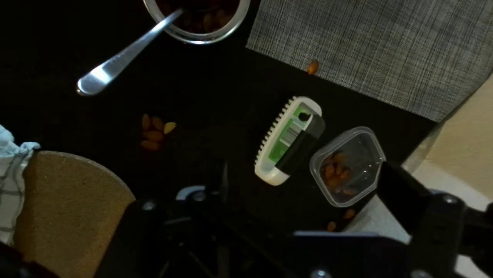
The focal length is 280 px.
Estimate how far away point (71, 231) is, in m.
0.31
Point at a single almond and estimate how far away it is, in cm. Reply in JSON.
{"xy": [313, 67], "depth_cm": 32.6}
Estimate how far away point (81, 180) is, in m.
0.30
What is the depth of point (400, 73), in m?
0.36
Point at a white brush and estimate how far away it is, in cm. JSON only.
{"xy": [289, 140], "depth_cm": 30.4}
